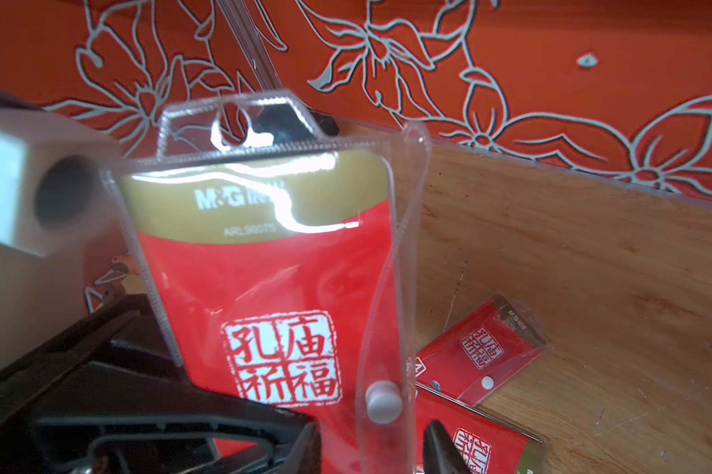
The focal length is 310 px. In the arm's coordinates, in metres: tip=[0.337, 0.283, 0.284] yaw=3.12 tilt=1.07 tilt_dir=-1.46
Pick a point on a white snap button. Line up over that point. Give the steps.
White snap button: at (384, 399)
Going straight down, the gripper lands at: (387, 445)
Error right in the image ≈ 0.002 m
Error up in the image ≈ 0.011 m
Image right, in the arm's axes = (cos(yaw), sin(yaw)) = (cos(3.12), sin(3.12)) = (-1.000, 0.022)
Image up, in the arm's axes = (-sin(yaw), cos(yaw)) = (-0.022, -1.000)
Move = error right × image right + error up × image up = 0.002 × (-1.000, 0.022) + 0.011 × (-0.022, -1.000) = (-0.002, -0.011) m
Goal = tip + move = (0.337, 0.283) + (-0.002, -0.011) = (0.335, 0.272) m
Distance to move = √((-0.002)² + (-0.011)²) = 0.011 m
Lined up to begin with (within 0.02 m)? 0.011 < 0.02, so yes
